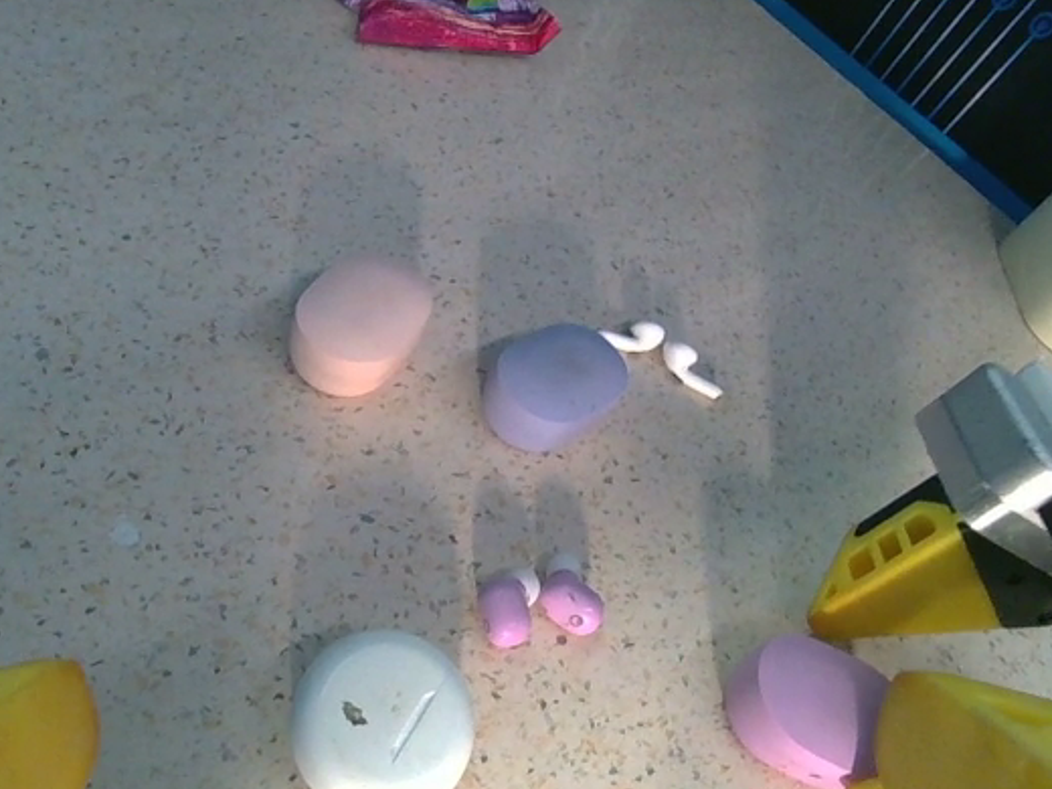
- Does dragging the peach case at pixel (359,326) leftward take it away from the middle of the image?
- yes
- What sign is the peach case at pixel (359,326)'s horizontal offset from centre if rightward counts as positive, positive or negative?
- negative
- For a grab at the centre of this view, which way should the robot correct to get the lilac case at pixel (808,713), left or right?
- right
